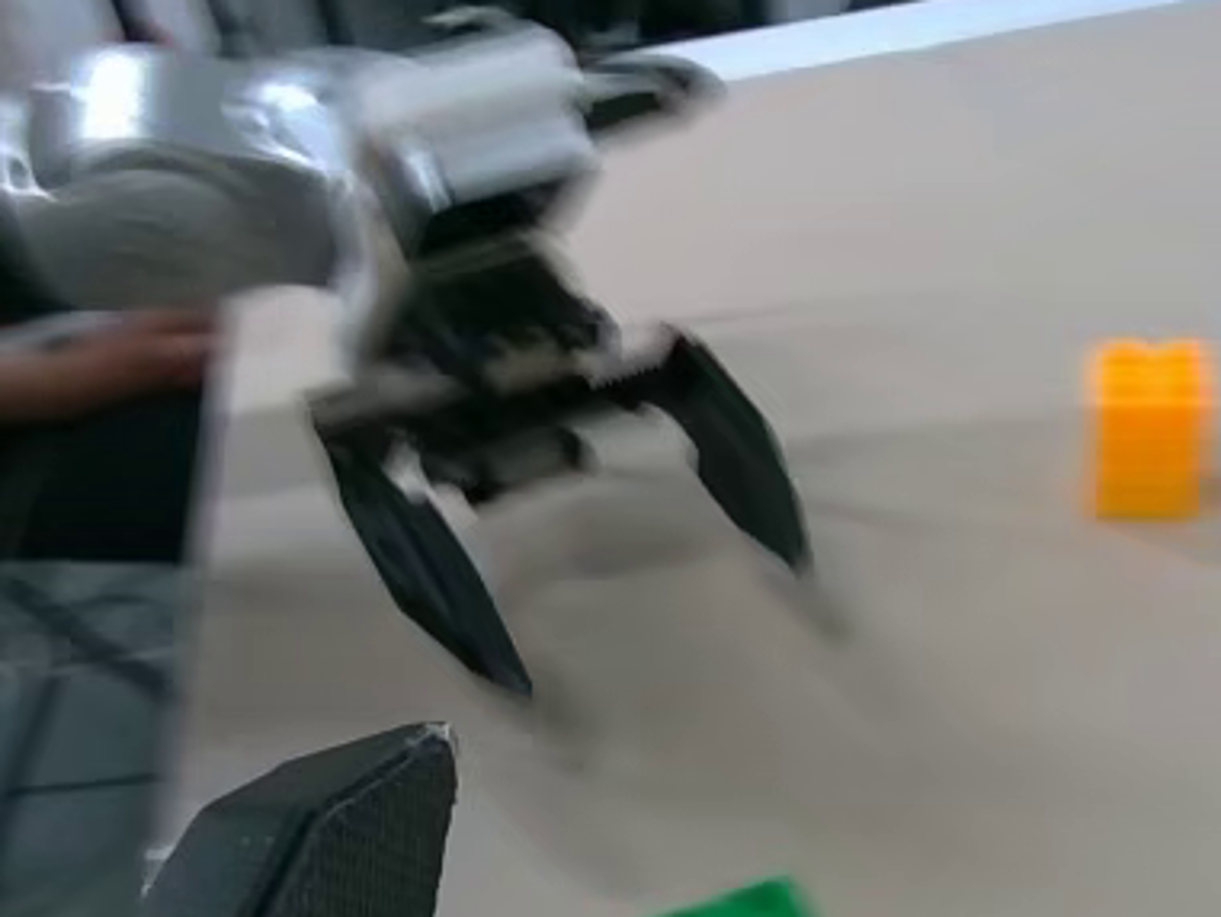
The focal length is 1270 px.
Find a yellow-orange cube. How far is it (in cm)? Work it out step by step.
Location: (1148, 389)
Opposite edges: (1150, 344), (1150, 517)
Size in pixels = 517 − 344 = 173 px
Physical size ≈ 4.8 cm
Depth = focal length × physical size ÷ size in pixels = 1270 × 4.8 ÷ 173 = 35.2 cm
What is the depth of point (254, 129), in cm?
31.9
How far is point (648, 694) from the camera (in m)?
0.315
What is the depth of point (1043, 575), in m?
0.337
